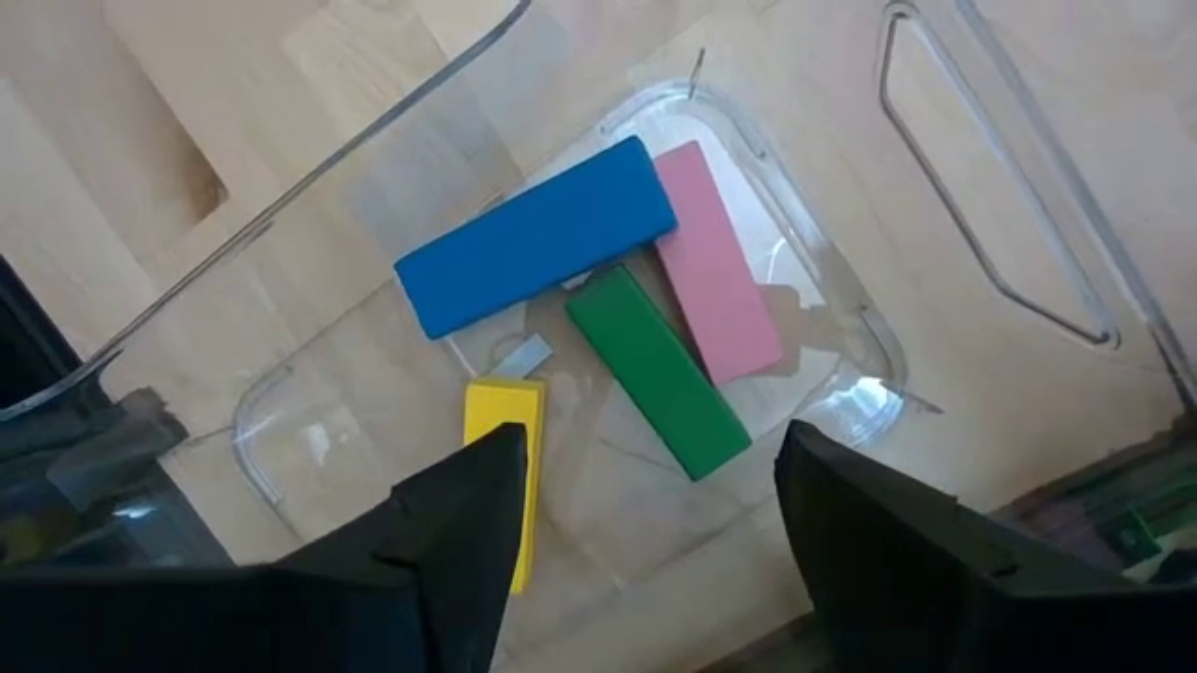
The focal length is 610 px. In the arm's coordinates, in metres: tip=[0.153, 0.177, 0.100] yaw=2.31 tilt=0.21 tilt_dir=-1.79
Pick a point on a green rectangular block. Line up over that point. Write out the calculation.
Green rectangular block: at (618, 316)
Spot straight below the gripper: (668, 346)
Error right in the image ≈ -0.016 m
Error up in the image ≈ 0.009 m
Image right, in the arm's axes = (cos(yaw), sin(yaw)) = (cos(2.31), sin(2.31)) = (-0.674, 0.739)
Image up, in the arm's axes = (-sin(yaw), cos(yaw)) = (-0.739, -0.674)
Move = error right · image right + error up · image up = -0.016 · (-0.674, 0.739) + 0.009 · (-0.739, -0.674) = (0.004, -0.018) m
New position = tip + move = (0.153, 0.177) + (0.004, -0.018) = (0.157, 0.159) m
Distance to move = √(0.004² + (-0.018)²) = 0.018 m
Already lined up (within 0.02 m)? 0.018 < 0.02, so yes
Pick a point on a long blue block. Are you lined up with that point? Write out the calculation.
Long blue block: at (591, 214)
Spot straight below the gripper: (668, 346)
Error right in the image ≈ -0.024 m
Error up in the image ≈ 0.042 m
Image right, in the arm's axes = (cos(yaw), sin(yaw)) = (cos(2.31), sin(2.31)) = (-0.674, 0.739)
Image up, in the arm's axes = (-sin(yaw), cos(yaw)) = (-0.739, -0.674)
Move = error right · image right + error up · image up = -0.024 · (-0.674, 0.739) + 0.042 · (-0.739, -0.674) = (-0.015, -0.046) m
New position = tip + move = (0.153, 0.177) + (-0.015, -0.046) = (0.138, 0.131) m
Distance to move = √((-0.015)² + (-0.046)²) = 0.048 m
Lined up (within 0.02 m)? 0.048 ≥ 0.02, so no
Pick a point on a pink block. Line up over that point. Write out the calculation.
Pink block: at (730, 320)
Spot straight below the gripper: (668, 346)
Error right in the image ≈ 0.020 m
Error up in the image ≈ 0.009 m
Image right, in the arm's axes = (cos(yaw), sin(yaw)) = (cos(2.31), sin(2.31)) = (-0.674, 0.739)
Image up, in the arm's axes = (-sin(yaw), cos(yaw)) = (-0.739, -0.674)
Move = error right · image right + error up · image up = 0.020 · (-0.674, 0.739) + 0.009 · (-0.739, -0.674) = (-0.020, 0.009) m
New position = tip + move = (0.153, 0.177) + (-0.020, 0.009) = (0.133, 0.186) m
Distance to move = √((-0.020)² + 0.009²) = 0.022 m
Already lined up (within 0.02 m)? 0.022 ≥ 0.02, so no
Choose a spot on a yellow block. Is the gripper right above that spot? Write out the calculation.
Yellow block: at (505, 400)
Spot straight below the gripper: (668, 346)
Error right in the image ≈ -0.054 m
Error up in the image ≈ -0.019 m
Image right, in the arm's axes = (cos(yaw), sin(yaw)) = (cos(2.31), sin(2.31)) = (-0.674, 0.739)
Image up, in the arm's axes = (-sin(yaw), cos(yaw)) = (-0.739, -0.674)
Move = error right · image right + error up · image up = -0.054 · (-0.674, 0.739) + (-0.019) · (-0.739, -0.674) = (0.050, -0.027) m
New position = tip + move = (0.153, 0.177) + (0.050, -0.027) = (0.203, 0.150) m
Distance to move = √(0.050² + (-0.027)²) = 0.057 m
Lined up (within 0.02 m)? 0.057 ≥ 0.02, so no
